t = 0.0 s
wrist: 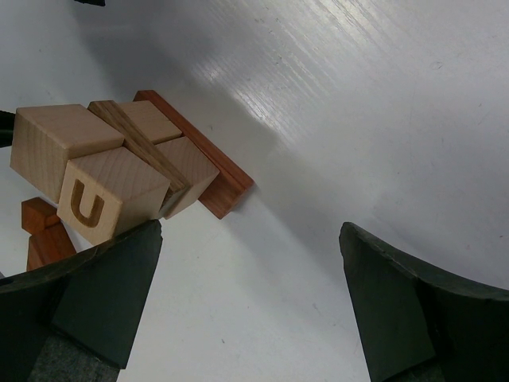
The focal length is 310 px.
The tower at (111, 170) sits 0.127 m from the camera.
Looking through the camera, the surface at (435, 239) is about 0.164 m away.
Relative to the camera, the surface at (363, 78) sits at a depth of 0.153 m.
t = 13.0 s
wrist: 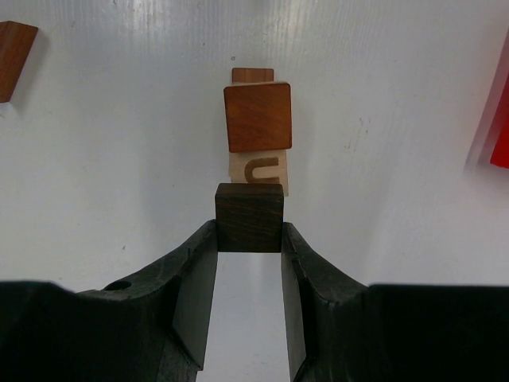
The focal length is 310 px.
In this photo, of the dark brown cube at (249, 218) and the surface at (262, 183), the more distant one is the surface at (262, 183).
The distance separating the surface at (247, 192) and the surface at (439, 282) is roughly 0.265 m.
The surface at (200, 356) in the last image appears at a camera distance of 0.108 m.
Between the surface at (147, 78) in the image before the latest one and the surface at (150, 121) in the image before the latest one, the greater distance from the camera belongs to the surface at (147, 78) in the image before the latest one.
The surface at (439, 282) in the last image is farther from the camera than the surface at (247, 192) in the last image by 0.167 m.
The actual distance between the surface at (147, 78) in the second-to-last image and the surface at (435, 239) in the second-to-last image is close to 0.195 m.
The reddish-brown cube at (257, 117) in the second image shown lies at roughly 0.141 m from the camera.
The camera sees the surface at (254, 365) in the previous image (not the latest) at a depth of 0.244 m.
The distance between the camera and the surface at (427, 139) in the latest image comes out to 0.257 m.
